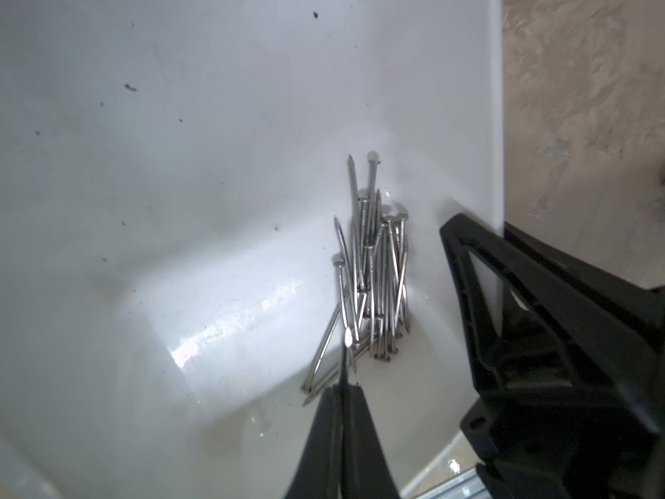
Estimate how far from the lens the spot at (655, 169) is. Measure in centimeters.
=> 22.0 cm
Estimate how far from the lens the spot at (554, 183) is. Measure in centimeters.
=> 19.7 cm
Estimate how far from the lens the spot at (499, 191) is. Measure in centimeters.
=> 11.6 cm
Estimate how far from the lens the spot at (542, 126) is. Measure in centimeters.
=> 18.0 cm
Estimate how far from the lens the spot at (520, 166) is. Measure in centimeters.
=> 18.5 cm
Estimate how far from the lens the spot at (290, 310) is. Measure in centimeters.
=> 16.9 cm
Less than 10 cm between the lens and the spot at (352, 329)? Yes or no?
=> No
